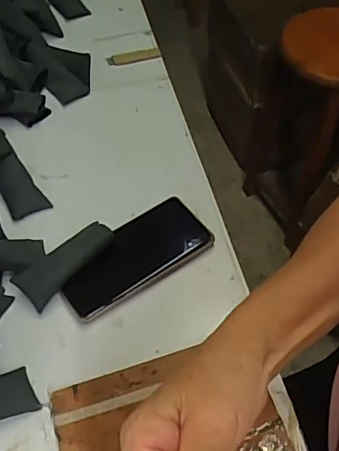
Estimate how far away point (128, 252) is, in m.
0.479
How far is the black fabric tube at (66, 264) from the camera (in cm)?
48.4
